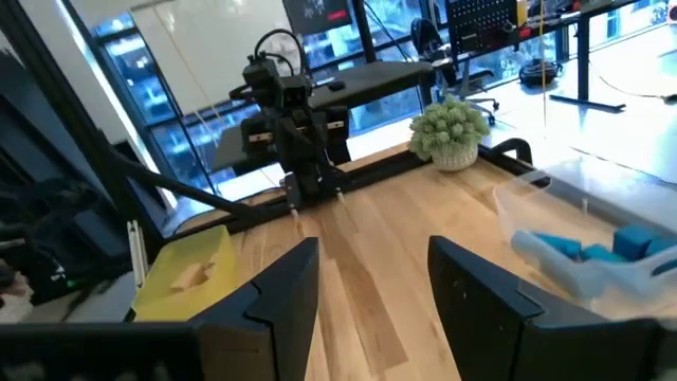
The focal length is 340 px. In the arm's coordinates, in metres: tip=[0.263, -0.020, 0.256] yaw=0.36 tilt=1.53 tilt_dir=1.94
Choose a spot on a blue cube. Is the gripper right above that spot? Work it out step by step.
Blue cube: at (633, 237)
Spot straight below the gripper: below the picture
Error right in the picture ≈ 0.264 m
Error up in the picture ≈ 0.237 m
Picture right, in the arm's axes = (cos(yaw), sin(yaw)) = (cos(0.36), sin(0.36)) = (0.936, 0.352)
Picture up, in the arm's axes = (-sin(yaw), cos(yaw)) = (-0.352, 0.936)
Move = error right × picture right + error up × picture up = 0.264 × (0.936, 0.352) + 0.237 × (-0.352, 0.936) = (0.164, 0.315) m
New position = tip + move = (0.263, -0.020) + (0.164, 0.315) = (0.427, 0.295) m
Length of the move = √(0.164² + 0.315²) = 0.355 m
Lined up (within 0.02 m)? 0.355 ≥ 0.02, so no
